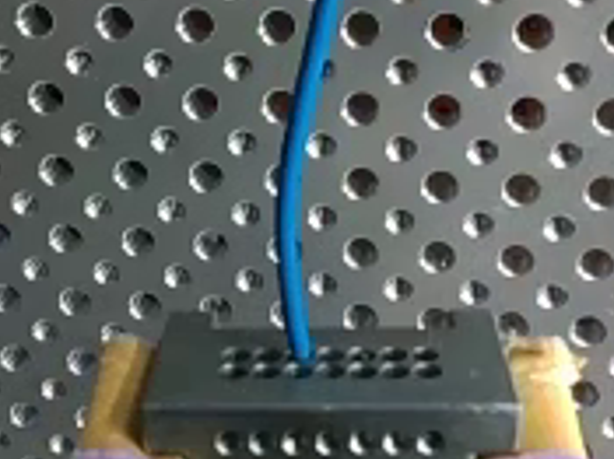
The picture puts point [384, 243] at a depth of 11.1 in.
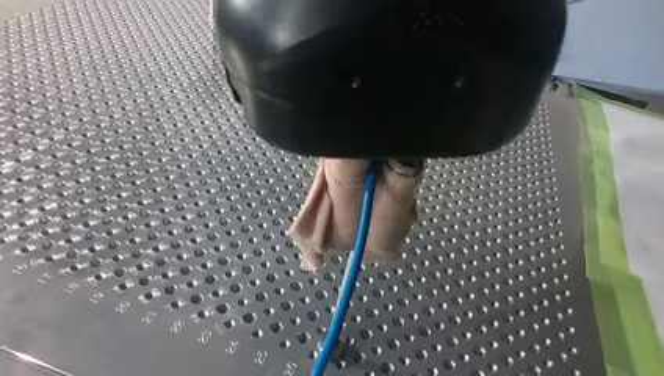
The picture puts the perforated table seen at [118, 157] at a depth of 17.8 in.
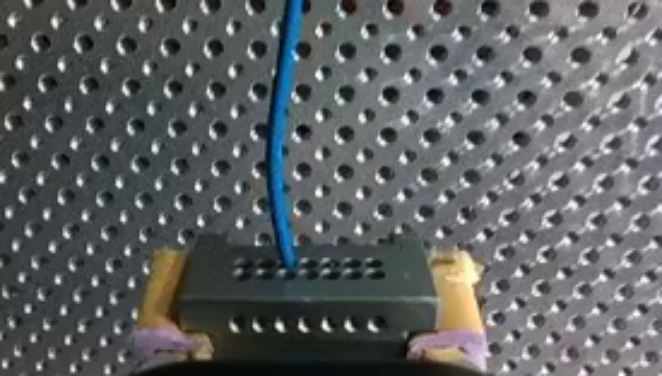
The picture puts the connector seen at [306, 290] at a depth of 4.2 in.
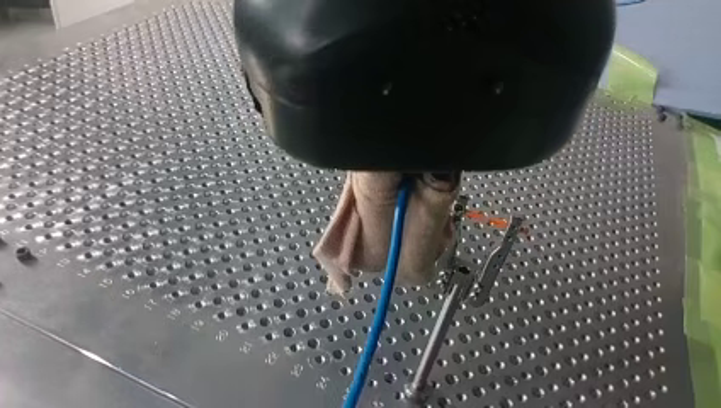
The picture puts the clip post seen at [459, 284] at a depth of 11.4 in.
